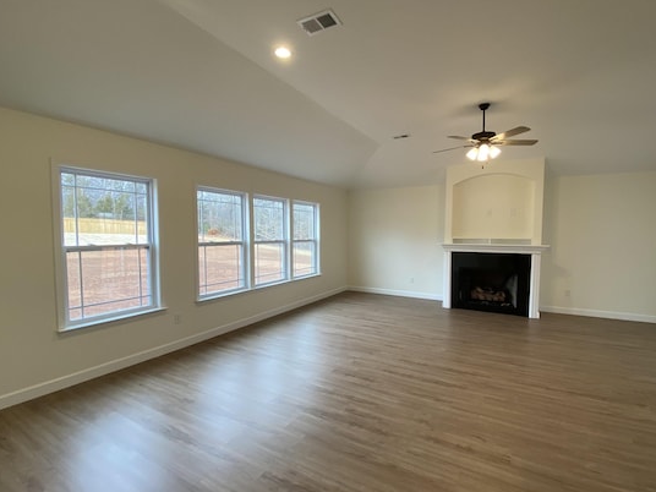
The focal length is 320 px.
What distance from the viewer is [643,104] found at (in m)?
3.49

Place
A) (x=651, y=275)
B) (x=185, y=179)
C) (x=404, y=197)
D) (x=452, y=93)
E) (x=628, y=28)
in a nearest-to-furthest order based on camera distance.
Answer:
(x=628, y=28) → (x=452, y=93) → (x=185, y=179) → (x=651, y=275) → (x=404, y=197)

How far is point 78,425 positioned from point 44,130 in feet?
8.51

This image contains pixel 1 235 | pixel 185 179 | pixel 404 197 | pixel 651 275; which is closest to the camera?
pixel 1 235

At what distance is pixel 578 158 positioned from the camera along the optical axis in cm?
496

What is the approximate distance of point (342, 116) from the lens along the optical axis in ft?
14.3

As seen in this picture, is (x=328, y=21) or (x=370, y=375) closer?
(x=328, y=21)

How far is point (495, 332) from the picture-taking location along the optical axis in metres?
4.67

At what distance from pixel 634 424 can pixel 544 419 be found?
68cm

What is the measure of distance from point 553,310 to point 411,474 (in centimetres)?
526

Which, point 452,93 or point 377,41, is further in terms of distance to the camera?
point 452,93

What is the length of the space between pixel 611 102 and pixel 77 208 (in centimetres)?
593

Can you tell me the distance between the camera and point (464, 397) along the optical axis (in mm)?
2873

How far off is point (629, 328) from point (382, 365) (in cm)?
428

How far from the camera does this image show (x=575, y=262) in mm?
5522

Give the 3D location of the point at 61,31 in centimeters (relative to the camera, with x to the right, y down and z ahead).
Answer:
(-189, -153, 239)

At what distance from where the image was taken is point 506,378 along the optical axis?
126 inches

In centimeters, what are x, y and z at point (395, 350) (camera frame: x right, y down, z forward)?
(88, 134, 402)

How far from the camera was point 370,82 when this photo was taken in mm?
3316

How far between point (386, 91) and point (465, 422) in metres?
3.31

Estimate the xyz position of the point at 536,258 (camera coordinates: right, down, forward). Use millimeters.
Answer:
(3651, 223, 5352)

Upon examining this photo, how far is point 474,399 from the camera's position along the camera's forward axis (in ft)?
9.27
